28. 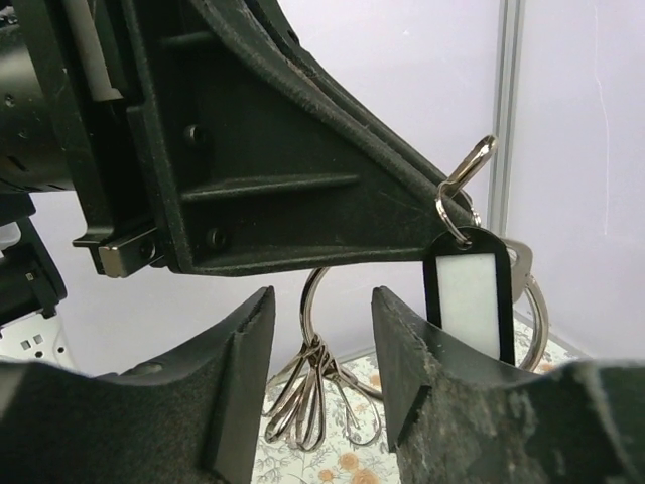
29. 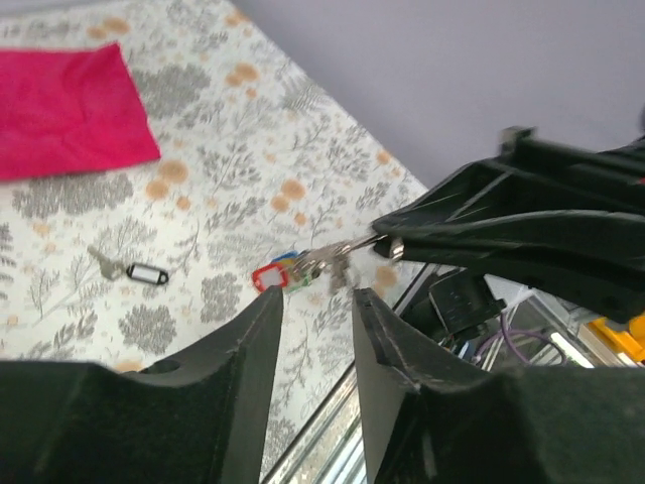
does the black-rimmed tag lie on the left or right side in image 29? left
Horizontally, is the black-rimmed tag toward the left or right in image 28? right
